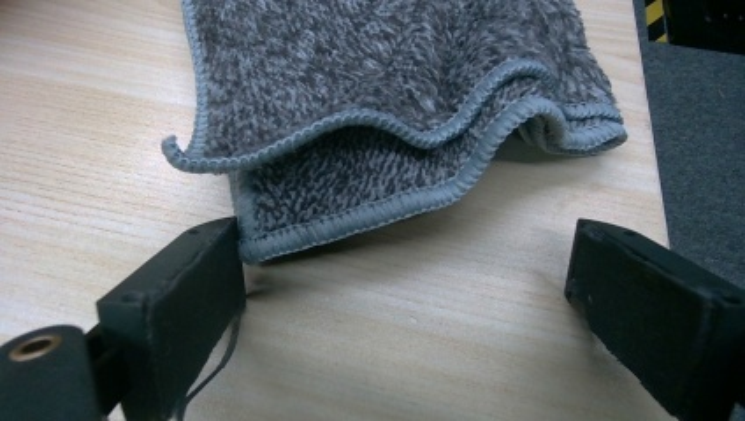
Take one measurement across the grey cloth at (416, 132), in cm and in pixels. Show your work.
Real size ≈ 11.1 cm
Opposite edges: (194, 132), (626, 132)
Size in pixels = 626 - 194 = 432 px
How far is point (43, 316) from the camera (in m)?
0.10
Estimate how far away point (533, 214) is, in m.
0.11
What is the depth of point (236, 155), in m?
0.08
